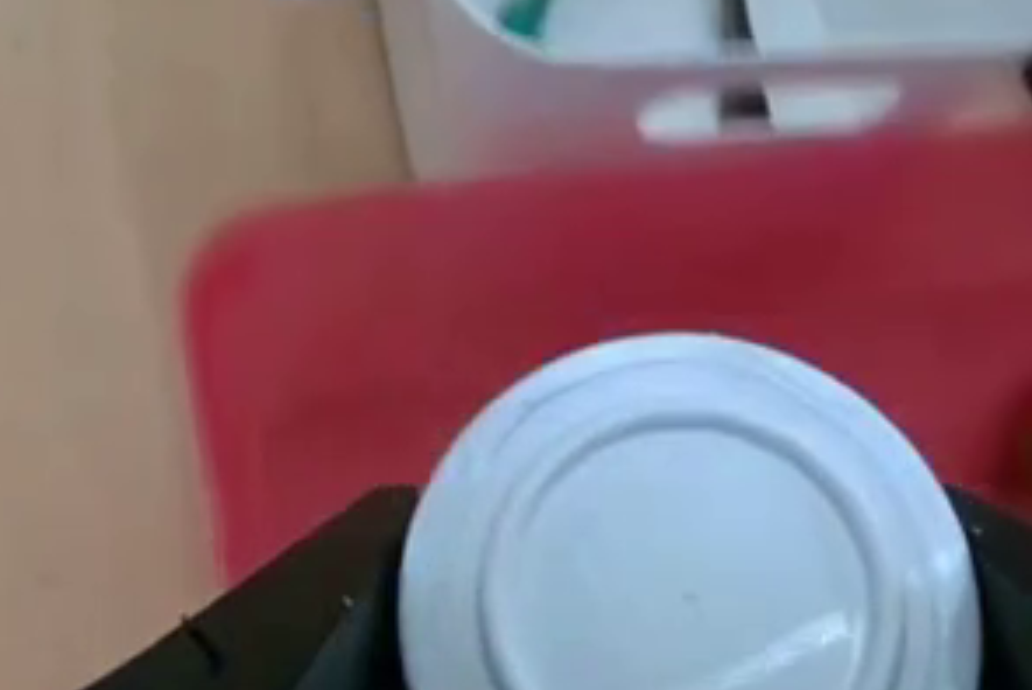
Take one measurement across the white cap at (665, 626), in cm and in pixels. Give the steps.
Physical size ~ 4.4 cm
Endpoints: (400, 626), (981, 626)
Apparent size = 981 - 400 = 581 px
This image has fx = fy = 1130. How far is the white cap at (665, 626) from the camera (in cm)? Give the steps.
Distance = focal length * physical size / apparent size = 1130 * 4.4 / 581 = 8.6 cm
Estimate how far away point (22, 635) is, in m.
0.21
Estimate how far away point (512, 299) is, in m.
0.24
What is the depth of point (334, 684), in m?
0.07
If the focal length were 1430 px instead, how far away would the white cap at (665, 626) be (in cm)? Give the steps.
Distance = focal length * physical size / apparent size = 1430 * 4.4 / 581 = 10.8 cm
